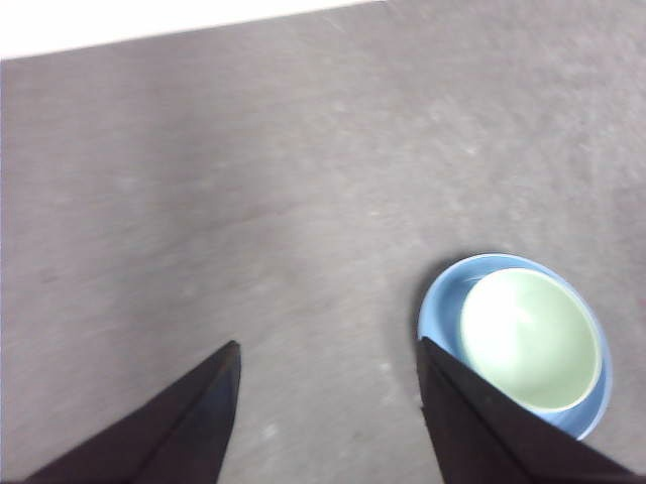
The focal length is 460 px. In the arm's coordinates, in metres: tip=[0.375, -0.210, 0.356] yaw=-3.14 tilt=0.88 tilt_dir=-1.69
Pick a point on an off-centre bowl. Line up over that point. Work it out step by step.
Off-centre bowl: at (532, 338)
Spot straight below the gripper: (281, 458)
Gap right in the image ≈ 0.261 m
Gap up in the image ≈ 0.118 m
Image right, in the arm's axes = (cos(yaw), sin(yaw)) = (cos(-3.14), sin(-3.14)) = (-1.000, -0.002)
Image up, in the arm's axes = (-sin(yaw), cos(yaw)) = (0.002, -1.000)
Move = gap right * image right + gap up * image up = 0.261 * (-1.000, -0.002) + 0.118 * (0.002, -1.000) = (-0.261, -0.119) m
Target = tip + move = (0.375, -0.210) + (-0.261, -0.119) = (0.114, -0.329) m
Distance to move = sqrt((-0.261)^2 + (-0.119)^2) = 0.287 m
Lined up already (within 0.02 m)? 0.287 >= 0.02, so no
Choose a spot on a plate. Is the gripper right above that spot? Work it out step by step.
Plate: at (445, 297)
Spot straight below the gripper: (281, 458)
Gap right in the image ≈ 0.165 m
Gap up in the image ≈ 0.154 m
Image right, in the arm's axes = (cos(yaw), sin(yaw)) = (cos(-3.14), sin(-3.14)) = (-1.000, -0.002)
Image up, in the arm's axes = (-sin(yaw), cos(yaw)) = (0.002, -1.000)
Move = gap right * image right + gap up * image up = 0.165 * (-1.000, -0.002) + 0.154 * (0.002, -1.000) = (-0.165, -0.154) m
Target = tip + move = (0.375, -0.210) + (-0.165, -0.154) = (0.210, -0.364) m
Distance to move = sqrt((-0.165)^2 + (-0.154)^2) = 0.226 m
Lined up (within 0.02 m)? 0.226 >= 0.02, so no
